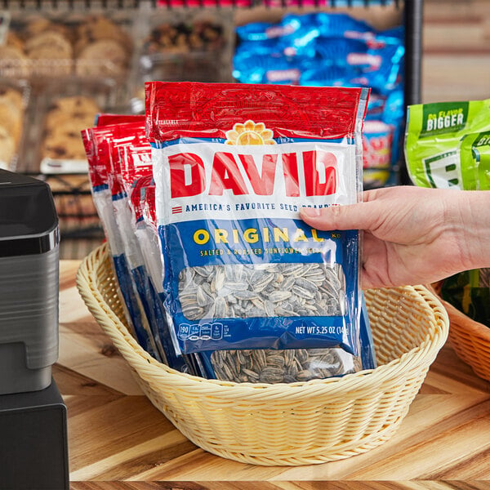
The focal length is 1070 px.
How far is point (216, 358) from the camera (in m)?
0.708
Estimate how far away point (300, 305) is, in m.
0.698
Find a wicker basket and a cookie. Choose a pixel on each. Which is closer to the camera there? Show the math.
Wicker basket: at (286, 405), depth ~ 66.3 cm
Cookie: at (101, 31), depth ~ 158.7 cm
Compare the depths: 66.3 < 158.7
Closer: wicker basket
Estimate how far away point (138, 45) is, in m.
1.620
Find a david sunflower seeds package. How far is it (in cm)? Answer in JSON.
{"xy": [258, 219], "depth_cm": 70.8}
